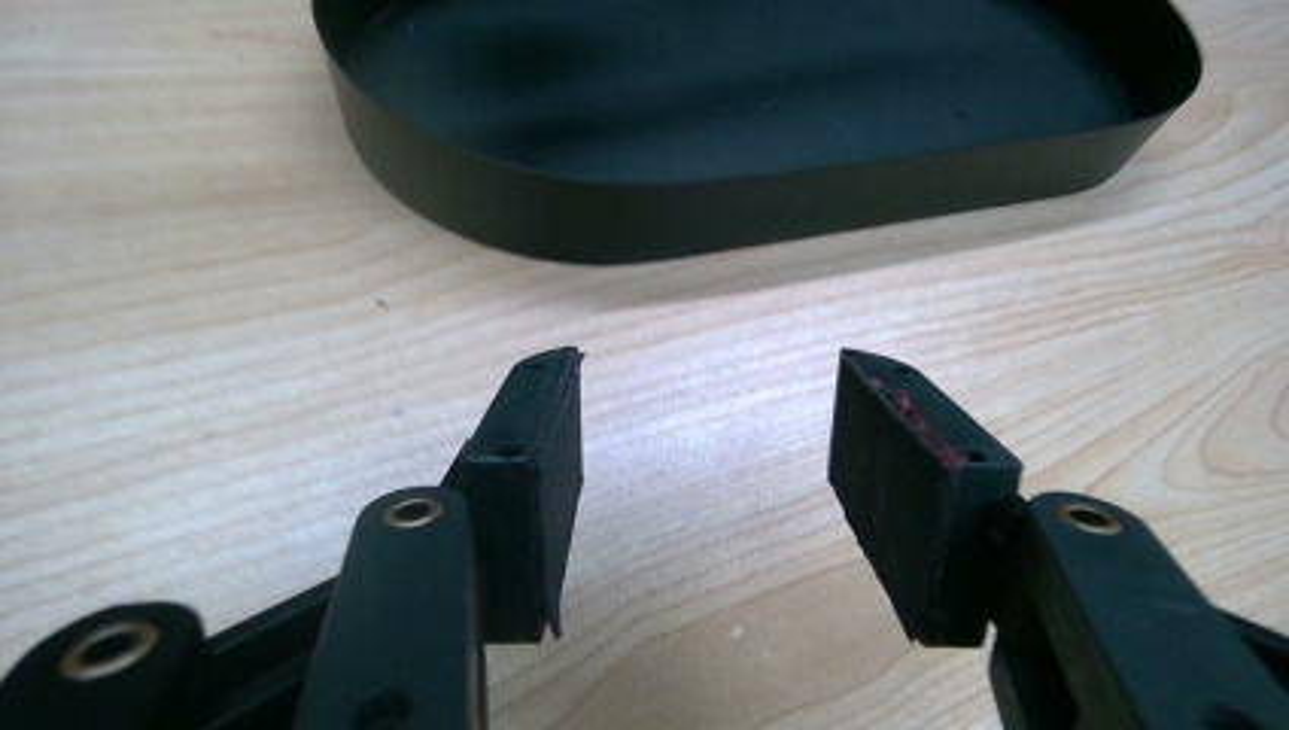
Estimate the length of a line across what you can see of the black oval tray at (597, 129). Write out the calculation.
Actual size ≈ 24.3 cm
Opposite edges: (348, 130), (1153, 130)
Size in pixels = 1153 - 348 = 805 px
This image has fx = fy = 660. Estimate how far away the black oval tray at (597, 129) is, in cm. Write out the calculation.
Depth = focal length · actual size / size in pixels = 660 · 24.3 / 805 = 19.9 cm
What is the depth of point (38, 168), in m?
0.167
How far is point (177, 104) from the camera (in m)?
0.187
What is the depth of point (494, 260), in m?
0.173
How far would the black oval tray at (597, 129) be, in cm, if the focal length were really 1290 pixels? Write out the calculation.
Depth = focal length · actual size / size in pixels = 1290 · 24.3 / 805 = 38.9 cm
